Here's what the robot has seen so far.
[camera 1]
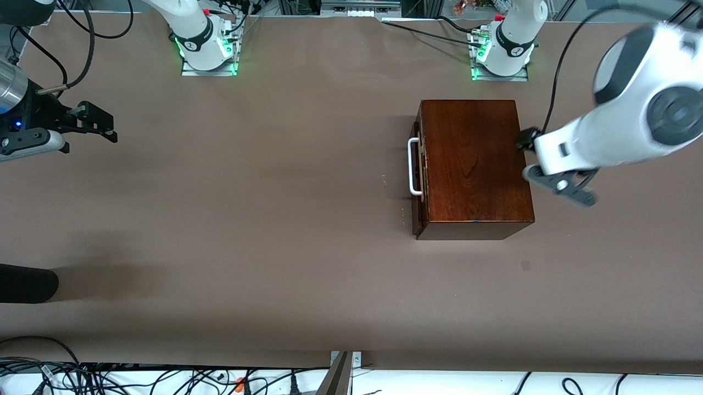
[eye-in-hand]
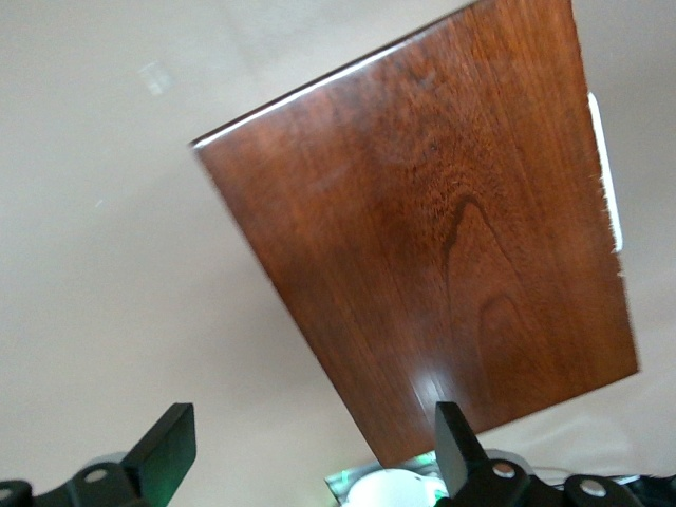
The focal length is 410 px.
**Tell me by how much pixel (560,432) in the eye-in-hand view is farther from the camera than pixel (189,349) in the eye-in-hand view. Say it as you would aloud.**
Eleven centimetres.

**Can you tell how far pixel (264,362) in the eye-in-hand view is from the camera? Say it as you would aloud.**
Fifty-nine centimetres.

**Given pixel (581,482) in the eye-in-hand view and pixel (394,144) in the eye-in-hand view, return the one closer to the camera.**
Pixel (581,482) in the eye-in-hand view.

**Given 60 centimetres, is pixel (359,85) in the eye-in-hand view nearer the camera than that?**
Yes.

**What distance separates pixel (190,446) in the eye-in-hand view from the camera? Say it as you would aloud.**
Fifteen centimetres.

